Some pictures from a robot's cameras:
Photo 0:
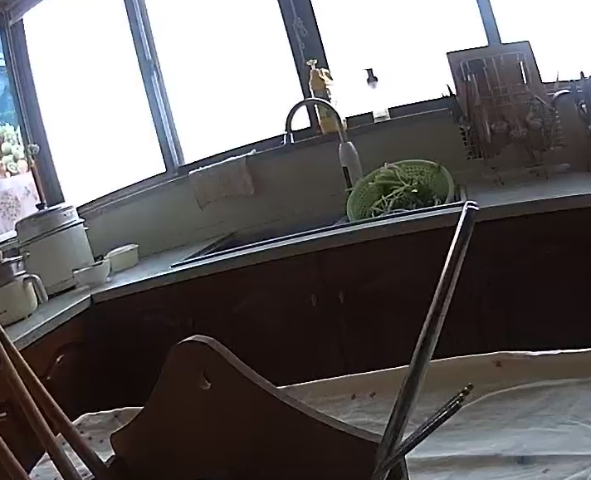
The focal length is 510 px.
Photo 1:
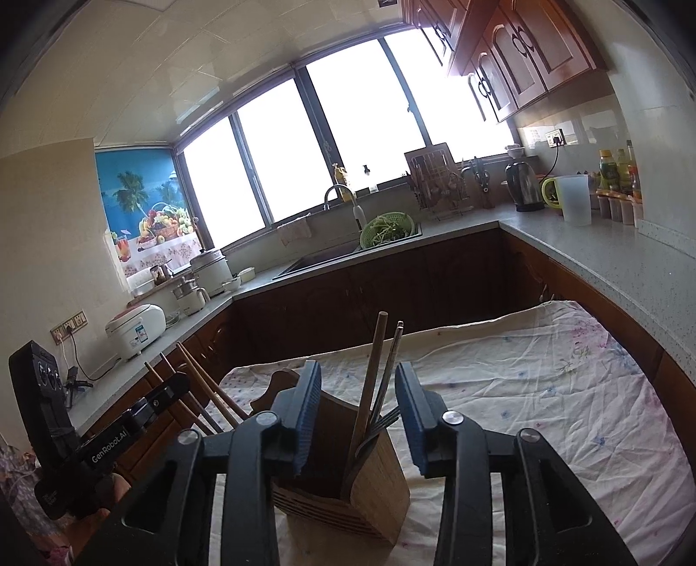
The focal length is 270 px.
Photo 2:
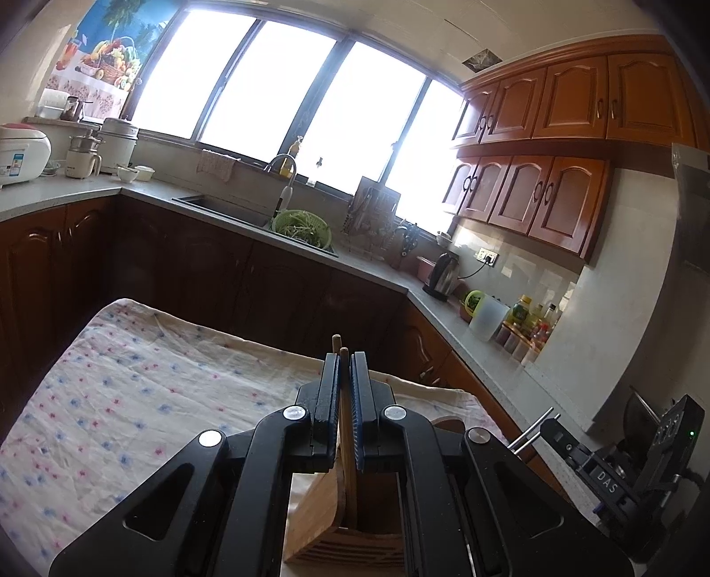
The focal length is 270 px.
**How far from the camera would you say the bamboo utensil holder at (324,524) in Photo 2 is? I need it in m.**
0.13 metres.

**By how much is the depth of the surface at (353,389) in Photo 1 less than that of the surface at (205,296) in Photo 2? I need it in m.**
0.69 metres.

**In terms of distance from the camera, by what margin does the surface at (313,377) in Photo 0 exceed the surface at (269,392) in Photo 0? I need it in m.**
1.13 metres.

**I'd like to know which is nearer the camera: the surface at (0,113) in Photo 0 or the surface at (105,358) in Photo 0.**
The surface at (105,358) in Photo 0.

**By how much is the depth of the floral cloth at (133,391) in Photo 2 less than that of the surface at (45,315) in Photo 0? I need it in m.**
1.08 metres.

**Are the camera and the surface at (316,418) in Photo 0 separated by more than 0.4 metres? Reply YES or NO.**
NO.

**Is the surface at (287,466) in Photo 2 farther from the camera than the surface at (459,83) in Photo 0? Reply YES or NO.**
NO.

